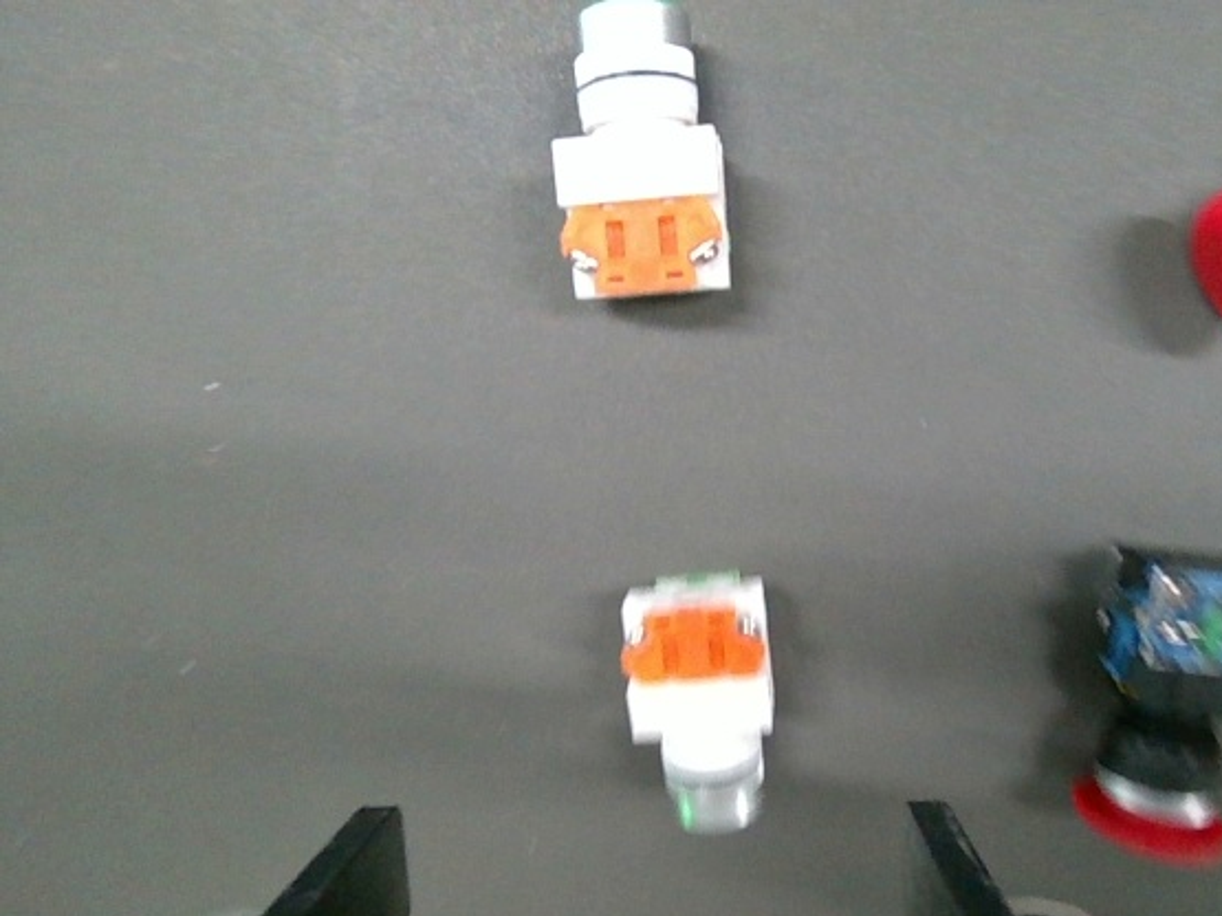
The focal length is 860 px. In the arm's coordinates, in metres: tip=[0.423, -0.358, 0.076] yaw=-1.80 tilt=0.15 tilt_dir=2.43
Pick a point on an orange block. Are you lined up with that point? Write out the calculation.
Orange block: at (699, 701)
Spot straight below the gripper: (685, 732)
Error right in the image ≈ 0.003 m
Error up in the image ≈ 0.008 m
Image right, in the arm's axes = (cos(yaw), sin(yaw)) = (cos(-1.80), sin(-1.80)) = (-0.227, -0.974)
Image up, in the arm's axes = (-sin(yaw), cos(yaw)) = (0.974, -0.227)
Move = error right · image right + error up · image up = 0.003 · (-0.227, -0.974) + 0.008 · (0.974, -0.227) = (0.007, -0.005) m
Target = tip + move = (0.423, -0.358) + (0.007, -0.005) = (0.430, -0.363) m
Length of the move = √(0.007² + (-0.005)²) = 0.009 m
Lined up (within 0.02 m)? 0.009 < 0.02, so yes
